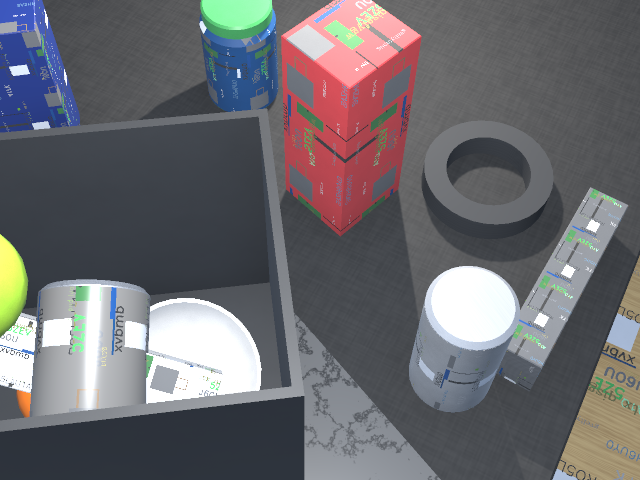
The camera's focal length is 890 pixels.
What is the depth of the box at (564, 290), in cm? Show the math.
Actual span ~ 3.5 cm
Endpoints: (539, 277), (578, 298)
Apparent span = sqrt((578 - 539)**2 + (298 - 277)**2) = 44 px
Depth = focal length * actual span / apparent span = 890 * 3.5 / 44 = 70.8 cm
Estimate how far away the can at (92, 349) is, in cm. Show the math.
Actual span ~ 7.1 cm
Endpoints: (35, 346), (147, 352)
Apparent span = sqrt((147 - 35)**2 + (352 - 346)**2) = 112 px
Depth = focal length * actual span / apparent span = 890 * 7.1 / 112 = 56.4 cm
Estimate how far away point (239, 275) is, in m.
0.739
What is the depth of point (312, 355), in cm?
72.3
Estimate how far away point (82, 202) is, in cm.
62.5
